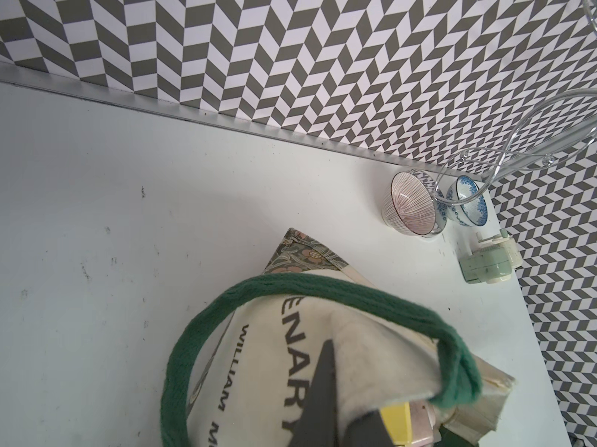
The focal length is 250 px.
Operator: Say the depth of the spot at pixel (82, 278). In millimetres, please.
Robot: 253 mm.
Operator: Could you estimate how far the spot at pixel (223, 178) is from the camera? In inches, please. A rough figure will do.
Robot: 15 in.
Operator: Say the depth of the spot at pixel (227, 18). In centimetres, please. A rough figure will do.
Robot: 29 cm.
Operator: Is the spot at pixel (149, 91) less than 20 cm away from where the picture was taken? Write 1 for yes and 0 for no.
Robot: 0
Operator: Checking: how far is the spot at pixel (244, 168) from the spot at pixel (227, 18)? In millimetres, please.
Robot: 176 mm.
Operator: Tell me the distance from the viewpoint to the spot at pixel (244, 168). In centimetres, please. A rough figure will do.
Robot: 40 cm.
